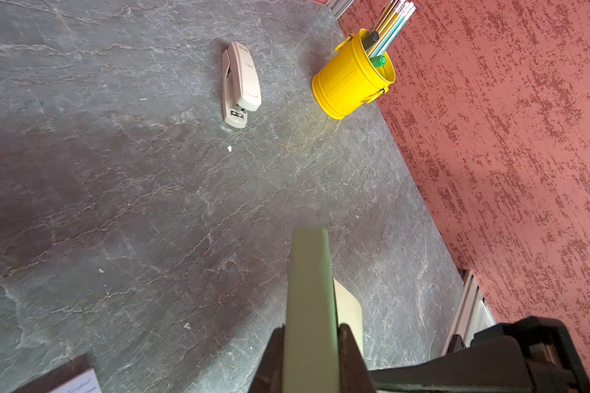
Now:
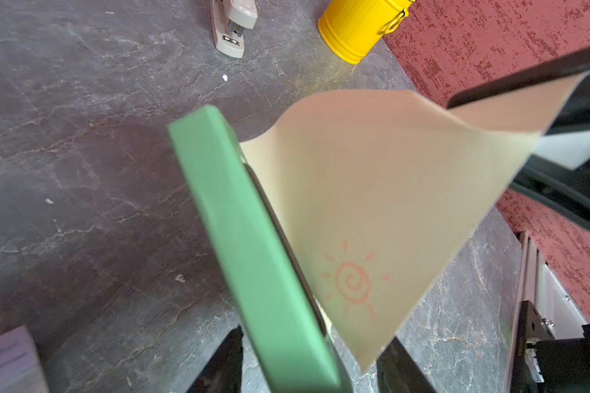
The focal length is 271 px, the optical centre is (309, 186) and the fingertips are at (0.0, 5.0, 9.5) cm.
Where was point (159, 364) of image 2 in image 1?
[171, 390]
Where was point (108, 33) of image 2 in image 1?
[141, 120]
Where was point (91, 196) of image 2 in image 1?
[128, 264]
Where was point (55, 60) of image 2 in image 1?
[103, 151]
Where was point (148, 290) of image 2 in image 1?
[165, 336]
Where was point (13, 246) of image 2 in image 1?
[79, 307]
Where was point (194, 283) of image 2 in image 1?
[196, 329]
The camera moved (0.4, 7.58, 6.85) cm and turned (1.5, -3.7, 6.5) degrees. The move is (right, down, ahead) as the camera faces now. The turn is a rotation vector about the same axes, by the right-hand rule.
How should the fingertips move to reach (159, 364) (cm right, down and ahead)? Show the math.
In image 1: (171, 390)
Lens distortion: small
Corrected for the turn = (171, 390) rotated by (-1.5, 3.7, -6.5) degrees = (214, 409)
Shift in x = 214 - 159 = 55 px
Pixels from centre = 214 - 309 = -95 px
Depth = (focal length * move right - pixels from centre * move ahead) / shift = (271 * 0.4 - (-95) * 6.85) / 55 = (108.4 - (-650.75)) / 55 = 759.15 / 55 = 13.8 cm
Right of the camera: about -7.7 cm
Down from the camera: about 8.5 cm
Offset = (right, down, depth) - fingertips = (-7.7, 8.5, 13.8) - (0.0, 5.0, 9.5) = (-7.7, 3.5, 4.3) cm
Between the fingers? no
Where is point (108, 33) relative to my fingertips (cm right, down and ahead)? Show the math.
In image 1: (141, 120)
Lens distortion: small
Corrected for the turn = (141, 120) rotated by (-1.5, 3.7, -6.5) degrees = (159, 147)
Shift in y = 147 - 33 = 114 px
Pixels from centre = 147 - 186 = -39 px
Depth = (focal length * move down - pixels from centre * move ahead) / shift = (271 * 7.58 - (-39) * 6.85) / 114 = (2054.18 - (-267.15)) / 114 = 2321.33 / 114 = 20.4 cm
Right of the camera: about -15.2 cm
Down from the camera: about -10.8 cm
Offset = (right, down, depth) - fingertips = (-15.2, -10.8, 20.4) - (0.0, 5.0, 9.5) = (-15.2, -15.8, 10.9) cm
Between the fingers? no
